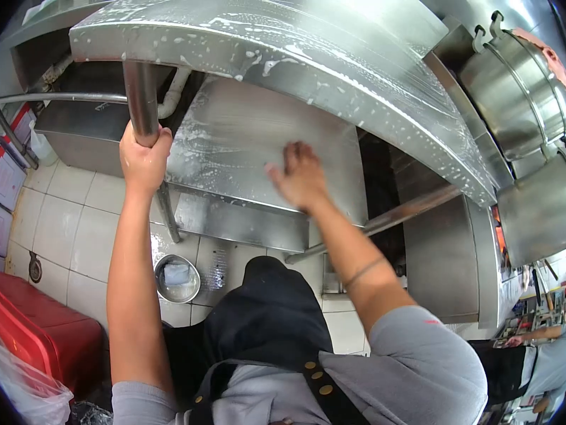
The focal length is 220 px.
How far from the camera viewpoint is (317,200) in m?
0.442

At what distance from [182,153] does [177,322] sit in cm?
70.3

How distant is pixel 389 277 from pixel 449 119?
0.283 m

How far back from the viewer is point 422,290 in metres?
0.442

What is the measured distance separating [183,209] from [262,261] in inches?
12.91

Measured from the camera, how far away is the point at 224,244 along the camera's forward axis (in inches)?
36.45

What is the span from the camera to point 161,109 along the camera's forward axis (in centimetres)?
64.5

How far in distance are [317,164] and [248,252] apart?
0.546 meters

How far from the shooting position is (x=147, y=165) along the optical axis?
0.255 metres

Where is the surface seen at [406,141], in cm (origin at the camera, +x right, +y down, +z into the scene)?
(11.8, -6.8, 17.7)

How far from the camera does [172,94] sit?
2.118 feet

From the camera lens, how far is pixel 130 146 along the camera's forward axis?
0.239 m

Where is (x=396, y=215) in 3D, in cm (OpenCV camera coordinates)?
(25.6, 0.7, 44.5)

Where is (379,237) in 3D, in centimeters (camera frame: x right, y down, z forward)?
(45.5, 12.2, 96.1)

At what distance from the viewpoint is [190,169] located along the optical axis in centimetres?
40.9

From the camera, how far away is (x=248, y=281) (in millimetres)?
626
